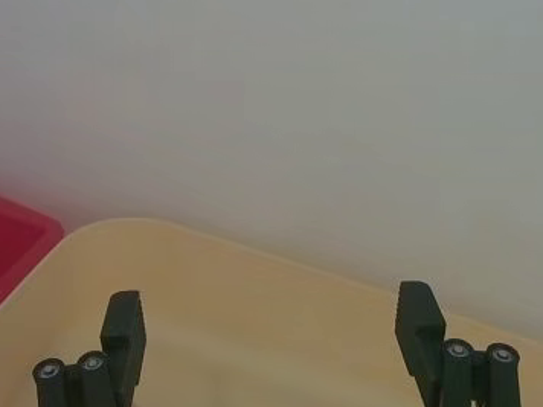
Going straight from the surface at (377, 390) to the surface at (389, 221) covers 11 centimetres.
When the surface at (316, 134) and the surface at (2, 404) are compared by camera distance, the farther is the surface at (316, 134).
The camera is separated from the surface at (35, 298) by 30 centimetres.
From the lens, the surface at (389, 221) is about 35 centimetres away.
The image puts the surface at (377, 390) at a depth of 37 centimetres.
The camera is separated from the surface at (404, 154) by 33 centimetres.
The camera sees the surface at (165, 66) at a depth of 33 centimetres.
